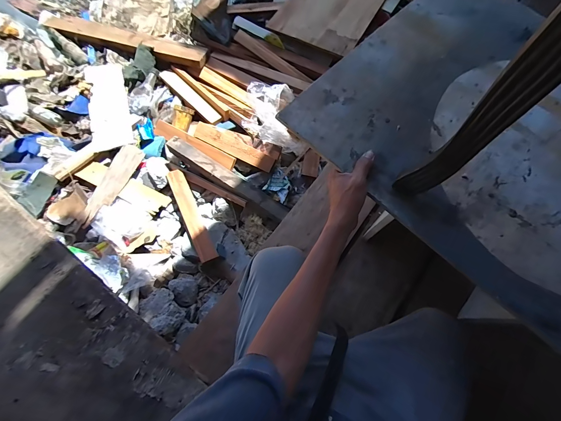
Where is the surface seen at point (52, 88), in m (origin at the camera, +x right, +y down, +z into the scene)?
(-0.879, -0.470, 1.092)

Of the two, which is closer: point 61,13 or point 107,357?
point 107,357

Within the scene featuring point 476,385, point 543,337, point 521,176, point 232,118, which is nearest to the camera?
point 543,337

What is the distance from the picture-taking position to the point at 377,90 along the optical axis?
1.729ft

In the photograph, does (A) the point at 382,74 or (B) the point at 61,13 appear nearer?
(A) the point at 382,74

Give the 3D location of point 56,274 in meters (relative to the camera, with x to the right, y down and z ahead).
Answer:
(-0.376, 0.107, 0.476)

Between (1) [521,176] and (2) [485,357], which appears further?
(2) [485,357]

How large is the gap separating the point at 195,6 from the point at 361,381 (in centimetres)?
144.9

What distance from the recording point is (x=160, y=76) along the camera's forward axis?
113.7 cm

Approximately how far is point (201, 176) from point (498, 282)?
86.9cm

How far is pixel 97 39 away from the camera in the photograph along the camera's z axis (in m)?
1.190

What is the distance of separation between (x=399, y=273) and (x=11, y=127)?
1431mm

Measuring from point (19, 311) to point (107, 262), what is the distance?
0.438 m

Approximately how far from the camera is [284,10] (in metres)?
1.213

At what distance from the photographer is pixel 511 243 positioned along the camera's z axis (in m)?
0.440

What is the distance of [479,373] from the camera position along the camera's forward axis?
78.8cm

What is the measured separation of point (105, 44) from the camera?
1176mm

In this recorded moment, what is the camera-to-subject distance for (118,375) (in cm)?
43.3

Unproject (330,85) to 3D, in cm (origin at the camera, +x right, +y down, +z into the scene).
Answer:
(9.3, -23.2, 52.6)

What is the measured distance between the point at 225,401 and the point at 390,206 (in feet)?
1.142

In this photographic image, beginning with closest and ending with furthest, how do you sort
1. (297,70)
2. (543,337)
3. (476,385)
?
(543,337), (476,385), (297,70)

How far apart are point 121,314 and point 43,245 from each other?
184 mm

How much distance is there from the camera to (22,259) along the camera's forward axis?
47.9 cm
